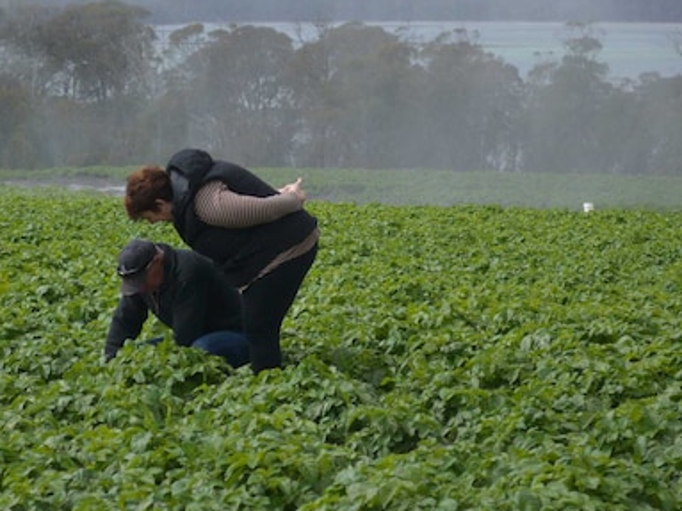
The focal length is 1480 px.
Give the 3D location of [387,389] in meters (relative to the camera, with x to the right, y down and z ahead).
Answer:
(0.29, 0.83, 9.26)

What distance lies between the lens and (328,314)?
36.4 feet

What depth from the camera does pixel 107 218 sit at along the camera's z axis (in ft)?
72.1

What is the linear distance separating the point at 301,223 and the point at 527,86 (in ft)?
184

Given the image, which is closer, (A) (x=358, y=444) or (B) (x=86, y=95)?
(A) (x=358, y=444)

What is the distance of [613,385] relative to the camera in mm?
8793

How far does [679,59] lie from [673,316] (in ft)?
191

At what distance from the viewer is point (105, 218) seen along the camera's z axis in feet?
71.8

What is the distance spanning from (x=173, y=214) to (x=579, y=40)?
56.6 m

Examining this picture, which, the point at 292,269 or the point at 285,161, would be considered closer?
the point at 292,269

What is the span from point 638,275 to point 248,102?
52166 millimetres

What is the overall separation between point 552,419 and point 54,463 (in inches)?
105

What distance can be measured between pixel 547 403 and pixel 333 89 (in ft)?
189

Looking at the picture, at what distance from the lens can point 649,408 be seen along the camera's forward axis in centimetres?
781

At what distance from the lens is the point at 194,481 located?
6.39 meters

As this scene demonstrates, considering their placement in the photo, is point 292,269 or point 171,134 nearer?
point 292,269

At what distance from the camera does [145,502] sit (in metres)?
5.97

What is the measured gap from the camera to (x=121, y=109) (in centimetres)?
6409

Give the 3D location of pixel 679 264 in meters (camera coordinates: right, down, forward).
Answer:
(3.61, 0.09, 16.12)

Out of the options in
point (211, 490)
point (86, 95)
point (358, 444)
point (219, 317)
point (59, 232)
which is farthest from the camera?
point (86, 95)

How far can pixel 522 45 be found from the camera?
66.4 metres

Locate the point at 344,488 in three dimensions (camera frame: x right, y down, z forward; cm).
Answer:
(1, 102, 648)

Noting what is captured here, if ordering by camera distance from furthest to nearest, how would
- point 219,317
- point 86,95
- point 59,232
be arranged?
point 86,95, point 59,232, point 219,317
